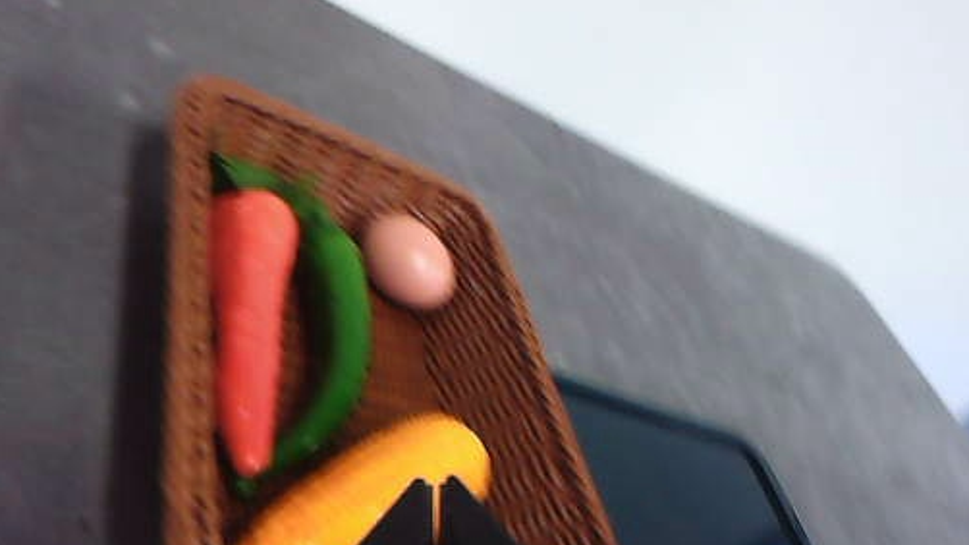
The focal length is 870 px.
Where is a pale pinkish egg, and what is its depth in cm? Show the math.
Pixel: (410, 263)
Opposite edges: (394, 215), (426, 310)
Size in pixels = √((426 − 394)² + (310 − 215)²) = 100 px
True size ≈ 5.5 cm
Depth = focal length × true size / size in pixels = 870 × 5.5 / 100 = 47.9 cm
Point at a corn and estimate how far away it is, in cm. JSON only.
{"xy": [348, 507], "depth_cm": 31.2}
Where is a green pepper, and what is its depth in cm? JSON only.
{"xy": [336, 337], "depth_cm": 39.7}
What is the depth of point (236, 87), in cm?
44.4
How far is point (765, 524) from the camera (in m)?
0.598
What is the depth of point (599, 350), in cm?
63.1
